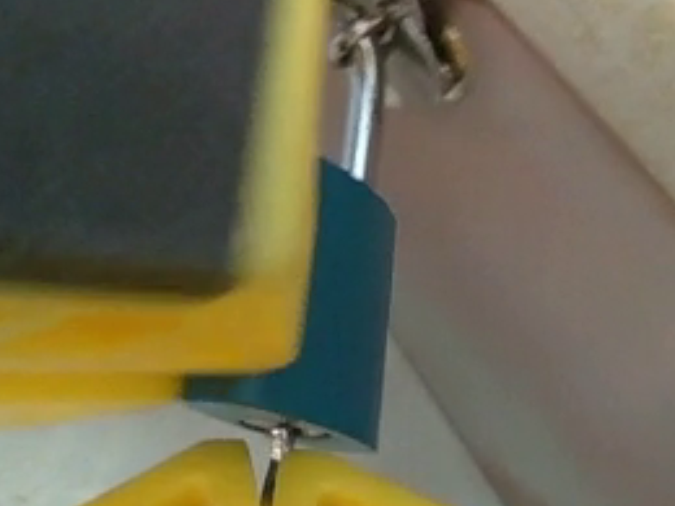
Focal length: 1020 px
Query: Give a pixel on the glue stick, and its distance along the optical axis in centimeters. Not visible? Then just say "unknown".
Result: unknown
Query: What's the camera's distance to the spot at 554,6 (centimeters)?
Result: 8.6
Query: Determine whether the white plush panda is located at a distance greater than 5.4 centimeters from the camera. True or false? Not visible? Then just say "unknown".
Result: unknown
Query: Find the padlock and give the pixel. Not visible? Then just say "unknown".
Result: 343,315
